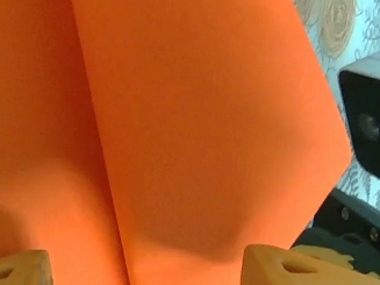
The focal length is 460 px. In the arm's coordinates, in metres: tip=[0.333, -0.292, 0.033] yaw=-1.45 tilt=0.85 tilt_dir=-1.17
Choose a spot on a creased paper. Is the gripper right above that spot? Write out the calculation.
Creased paper: pixel (153, 52)
Spot straight below the gripper: (81, 235)
Gap right in the image ≈ -0.001 m
Gap up in the image ≈ 0.044 m
Image right, in the arm's axes = (cos(yaw), sin(yaw)) = (cos(-1.45), sin(-1.45)) = (0.121, -0.993)
Image up, in the arm's axes = (-sin(yaw), cos(yaw)) = (0.993, 0.121)
Move = gap right × image right + gap up × image up = -0.001 × (0.121, -0.993) + 0.044 × (0.993, 0.121) = (0.044, 0.006) m
Goal = tip + move = (0.333, -0.292) + (0.044, 0.006) = (0.377, -0.286) m
Distance to move = √(0.044² + 0.006²) = 0.044 m
Lined up (within 0.02 m)? 0.044 ≥ 0.02, so no
